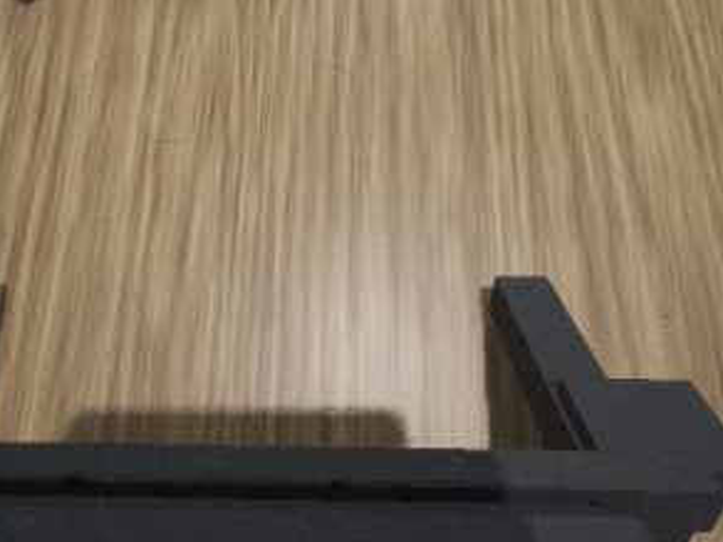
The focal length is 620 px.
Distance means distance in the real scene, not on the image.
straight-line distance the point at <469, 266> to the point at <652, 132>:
2 inches
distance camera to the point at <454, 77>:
6 inches
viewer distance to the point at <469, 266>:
6 inches
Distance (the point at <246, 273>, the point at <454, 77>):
3 inches
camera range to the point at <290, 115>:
6 inches
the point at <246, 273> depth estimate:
6 inches
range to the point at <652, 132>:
6 inches
